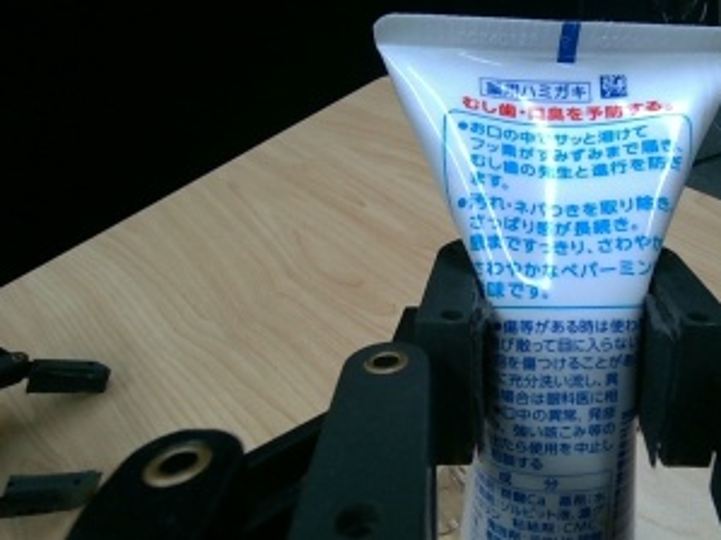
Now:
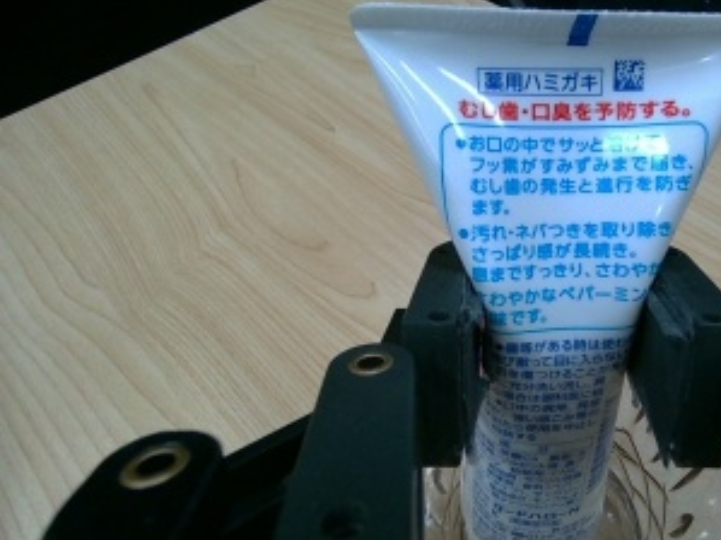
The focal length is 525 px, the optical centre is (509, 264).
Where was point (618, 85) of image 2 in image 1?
moved
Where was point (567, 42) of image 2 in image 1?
moved
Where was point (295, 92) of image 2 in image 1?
[336, 180]
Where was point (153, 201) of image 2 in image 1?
[241, 261]
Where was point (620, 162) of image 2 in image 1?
moved
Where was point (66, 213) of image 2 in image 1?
[184, 273]
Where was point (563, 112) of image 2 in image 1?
moved
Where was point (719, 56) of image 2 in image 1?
moved
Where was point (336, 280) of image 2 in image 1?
[369, 305]
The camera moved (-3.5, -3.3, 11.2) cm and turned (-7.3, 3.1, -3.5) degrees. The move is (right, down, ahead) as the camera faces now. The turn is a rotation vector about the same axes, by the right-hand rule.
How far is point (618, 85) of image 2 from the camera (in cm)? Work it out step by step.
Same point in image 1: it moved, so can't triangulate
Estimated depth ≈ 7.8 cm
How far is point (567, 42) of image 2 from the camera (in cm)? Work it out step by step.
Same point in image 1: it moved, so can't triangulate
Estimated depth ≈ 7.6 cm
